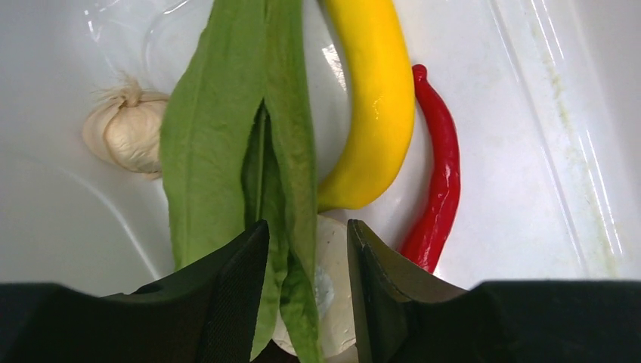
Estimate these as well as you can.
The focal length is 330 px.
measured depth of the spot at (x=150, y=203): 20 cm
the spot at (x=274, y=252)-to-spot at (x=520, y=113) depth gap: 3 cm
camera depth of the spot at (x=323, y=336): 17 cm
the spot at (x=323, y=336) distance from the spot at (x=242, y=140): 11 cm
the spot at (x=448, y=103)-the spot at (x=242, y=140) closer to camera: The spot at (x=242, y=140)
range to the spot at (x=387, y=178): 18 cm
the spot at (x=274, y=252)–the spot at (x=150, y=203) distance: 10 cm
